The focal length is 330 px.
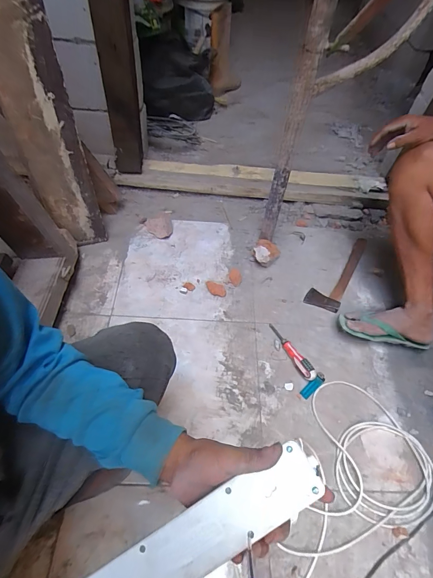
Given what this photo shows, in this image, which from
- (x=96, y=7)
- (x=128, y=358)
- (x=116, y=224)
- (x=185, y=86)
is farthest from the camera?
(x=185, y=86)

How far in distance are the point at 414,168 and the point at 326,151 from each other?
811 millimetres

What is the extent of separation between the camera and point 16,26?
692 mm

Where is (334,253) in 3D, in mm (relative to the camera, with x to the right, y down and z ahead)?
(386, -118, 1087)

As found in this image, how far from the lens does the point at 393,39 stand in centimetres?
61.9

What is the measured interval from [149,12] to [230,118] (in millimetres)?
514

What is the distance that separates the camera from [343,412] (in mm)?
786

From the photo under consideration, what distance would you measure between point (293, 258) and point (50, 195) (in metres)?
0.748

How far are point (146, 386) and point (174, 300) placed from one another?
1.725ft

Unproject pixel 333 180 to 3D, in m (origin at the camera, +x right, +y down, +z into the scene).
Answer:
(0.428, -0.399, 1.214)

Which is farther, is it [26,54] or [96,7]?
[96,7]

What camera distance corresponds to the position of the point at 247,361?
0.855 meters

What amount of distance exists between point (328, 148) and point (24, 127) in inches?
48.21

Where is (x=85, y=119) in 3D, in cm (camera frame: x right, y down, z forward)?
(-45.6, -59.1, 115.5)

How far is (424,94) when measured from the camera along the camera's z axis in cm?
107.2

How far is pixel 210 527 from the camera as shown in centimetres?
31.2

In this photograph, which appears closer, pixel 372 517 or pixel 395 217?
pixel 372 517

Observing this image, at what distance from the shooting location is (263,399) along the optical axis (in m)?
0.796

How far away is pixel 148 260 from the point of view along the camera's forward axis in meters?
1.036

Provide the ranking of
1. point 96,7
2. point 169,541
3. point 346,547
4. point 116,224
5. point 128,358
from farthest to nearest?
point 116,224 → point 96,7 → point 346,547 → point 128,358 → point 169,541

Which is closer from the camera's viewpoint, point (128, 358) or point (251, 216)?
point (128, 358)

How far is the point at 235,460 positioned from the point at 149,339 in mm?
205

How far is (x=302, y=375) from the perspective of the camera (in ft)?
2.693
